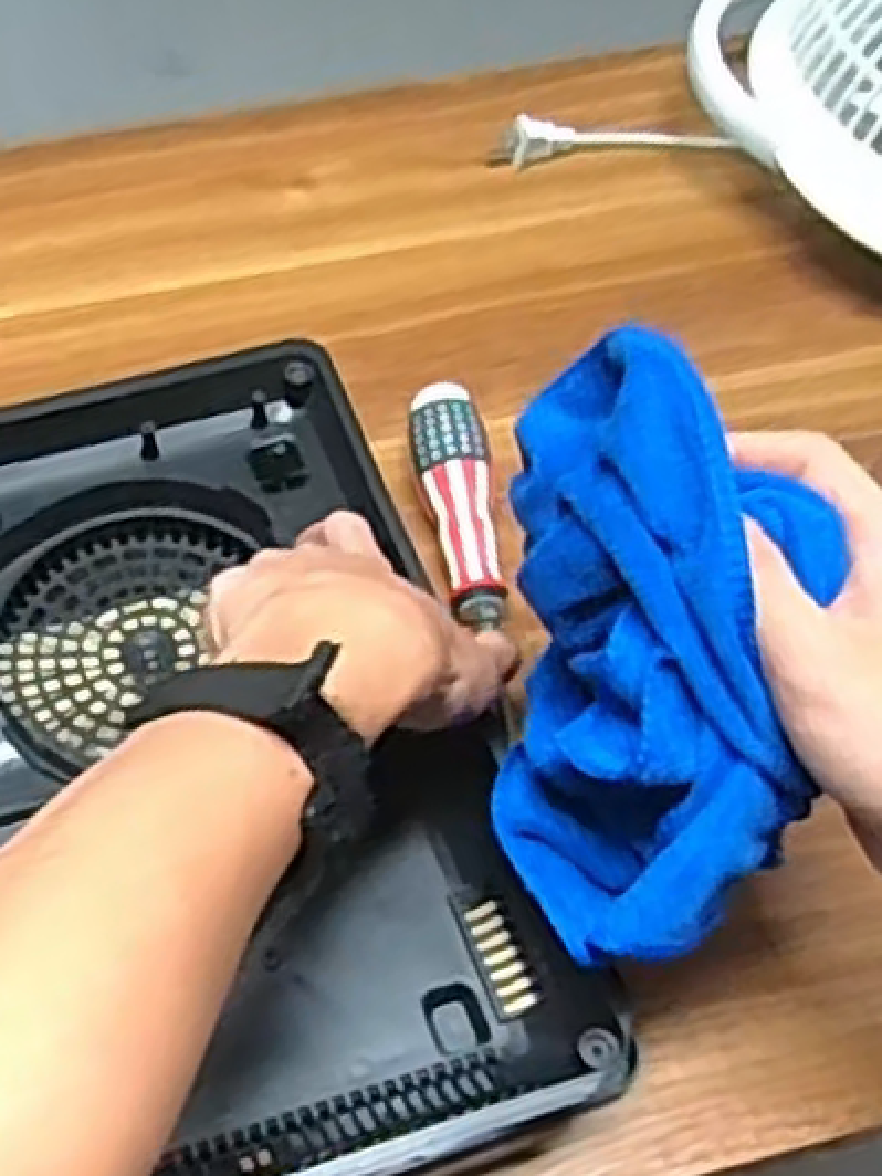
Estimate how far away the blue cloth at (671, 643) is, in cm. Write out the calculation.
Opposite edges: (655, 328), (619, 959)
Actual size ≈ 20.0 cm
Apparent size = sqrt((655 - 619)^2 + (959 - 328)^2) = 632 px
Focal length ≈ 1420 px
Depth = focal length * actual size / apparent size = 1420 * 20.0 / 632 = 44.9 cm
